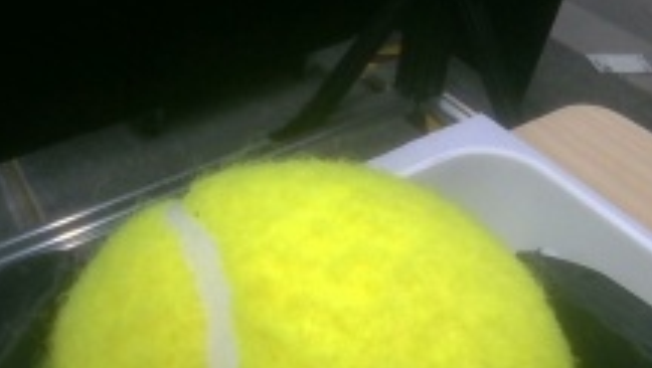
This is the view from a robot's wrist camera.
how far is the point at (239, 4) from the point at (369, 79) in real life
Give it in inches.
19.8
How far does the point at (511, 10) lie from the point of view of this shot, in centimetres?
130.6
